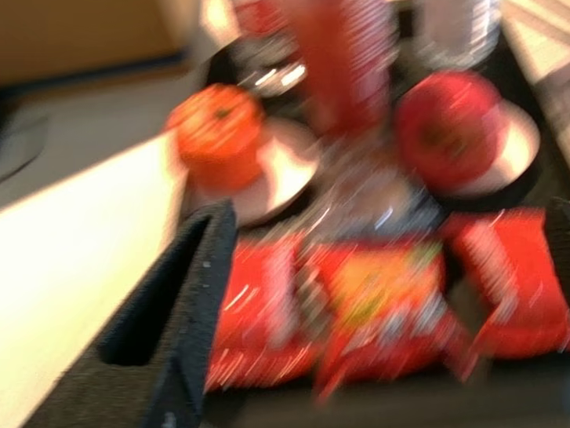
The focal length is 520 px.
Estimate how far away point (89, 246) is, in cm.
40.7
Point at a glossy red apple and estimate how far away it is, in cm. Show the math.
Pixel: (448, 115)
Edges: (439, 72), (461, 186)
Size in pixels = sqrt((461 - 439)**2 + (186 - 72)**2) = 116 px
Real size ~ 7.8 cm
Depth = focal length * real size / size in pixels = 520 * 7.8 / 116 = 35.0 cm
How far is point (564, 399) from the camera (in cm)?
29.2
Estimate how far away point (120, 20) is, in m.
0.485
